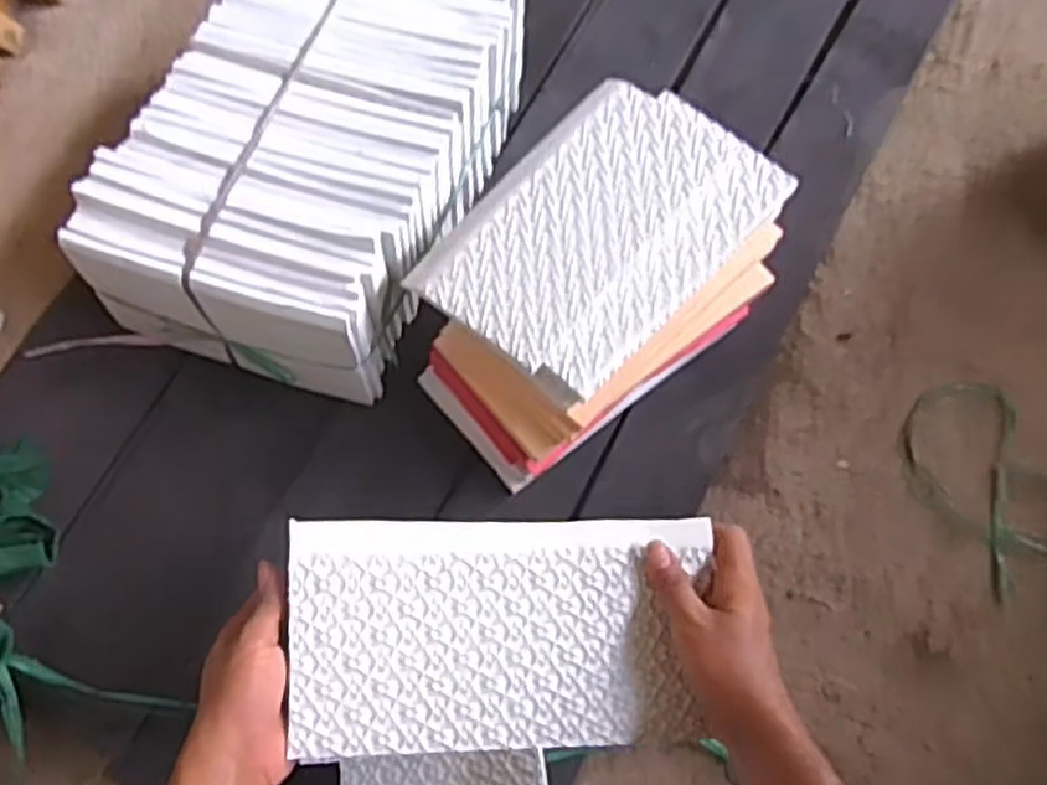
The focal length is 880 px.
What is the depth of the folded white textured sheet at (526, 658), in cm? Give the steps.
Edges: (286, 556), (711, 556)
Actual span ≈ 27.8 cm
Span in pixels = 711 − 286 = 425 px
Depth = focal length × actual span / span in pixels = 880 × 27.8 / 425 = 57.6 cm
